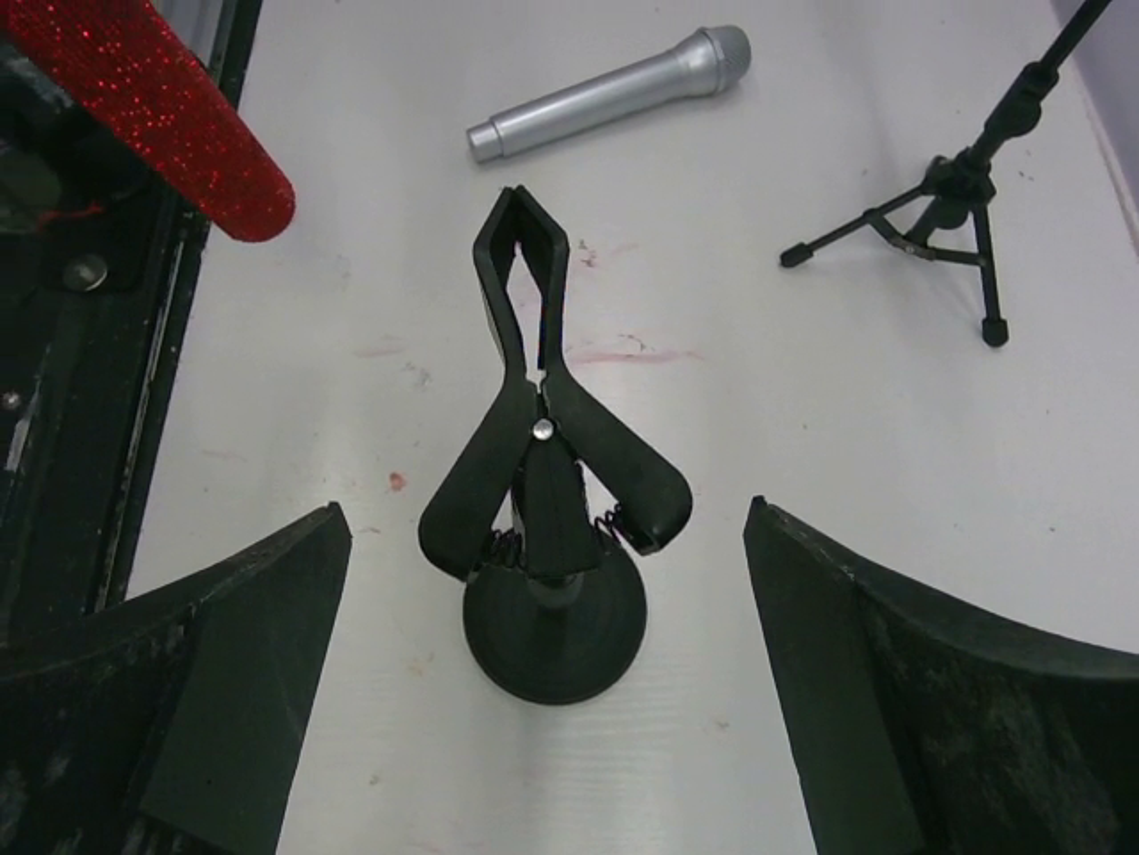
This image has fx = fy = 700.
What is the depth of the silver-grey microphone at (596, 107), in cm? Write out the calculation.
Real size ~ 22.9 cm
Endpoints: (476, 158), (747, 45)
Apparent size = sqrt((747 - 476)**2 + (158 - 45)**2) = 294 px
Depth = focal length * real size / apparent size = 700 * 22.9 / 294 = 54.5 cm
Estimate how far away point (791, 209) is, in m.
0.54
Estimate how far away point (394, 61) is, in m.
0.58
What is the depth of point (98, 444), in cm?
45.4
